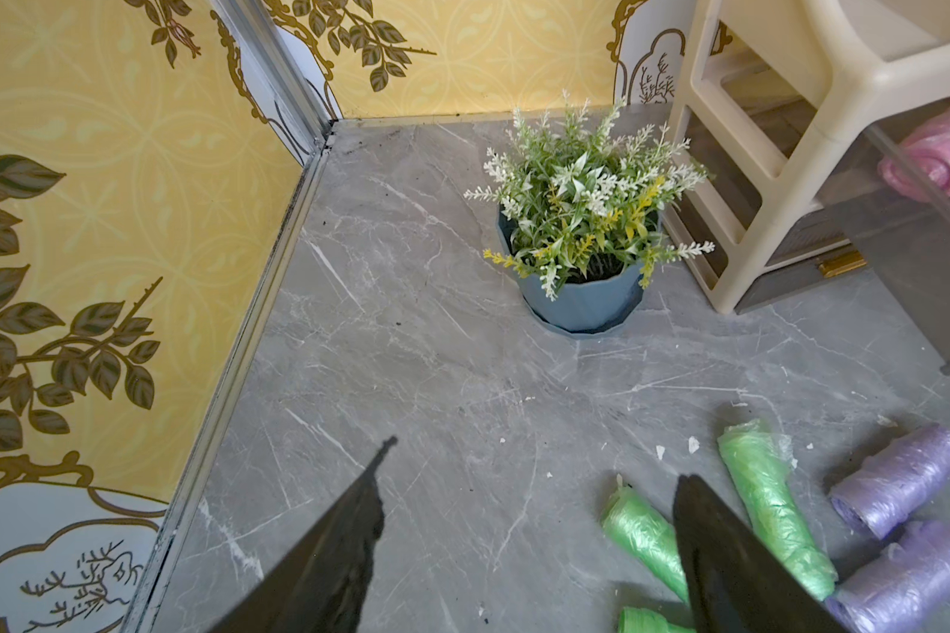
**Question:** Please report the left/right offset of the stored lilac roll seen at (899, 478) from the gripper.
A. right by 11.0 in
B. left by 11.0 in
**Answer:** A

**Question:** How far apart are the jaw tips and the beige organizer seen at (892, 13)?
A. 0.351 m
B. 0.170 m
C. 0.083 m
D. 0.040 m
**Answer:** A

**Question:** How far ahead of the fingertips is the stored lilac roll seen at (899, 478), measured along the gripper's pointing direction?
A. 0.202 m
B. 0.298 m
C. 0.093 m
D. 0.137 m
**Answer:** D

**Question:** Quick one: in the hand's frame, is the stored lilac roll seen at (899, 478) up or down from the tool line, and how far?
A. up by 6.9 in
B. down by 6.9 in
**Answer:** B

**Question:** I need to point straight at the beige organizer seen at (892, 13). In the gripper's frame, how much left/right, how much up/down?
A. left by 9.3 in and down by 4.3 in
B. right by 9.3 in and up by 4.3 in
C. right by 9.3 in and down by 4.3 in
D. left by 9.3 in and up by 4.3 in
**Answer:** B

